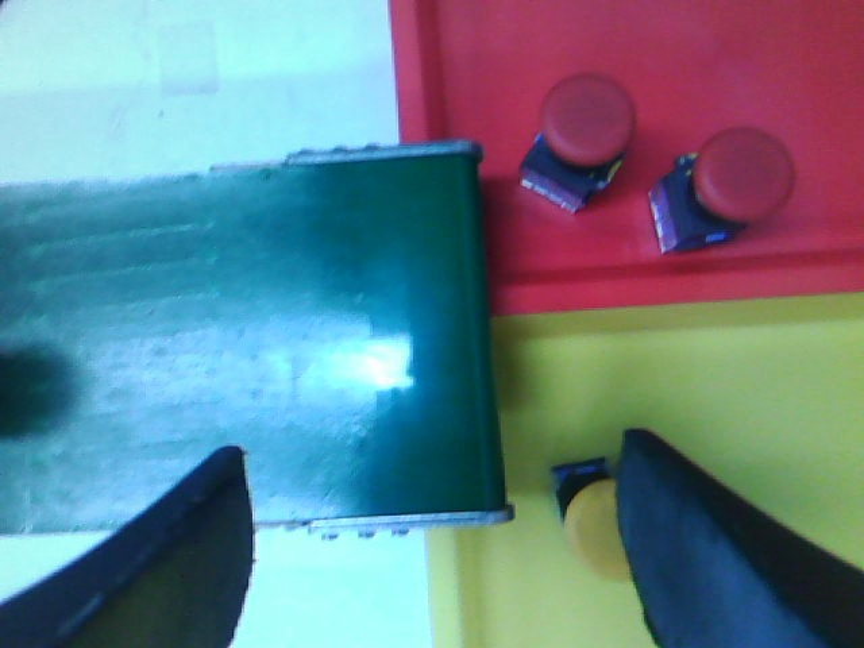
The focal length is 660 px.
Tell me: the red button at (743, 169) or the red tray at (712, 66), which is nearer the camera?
The red button.
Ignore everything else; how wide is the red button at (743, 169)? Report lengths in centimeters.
3.8 cm.
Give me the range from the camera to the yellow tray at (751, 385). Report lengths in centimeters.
33.1 cm.
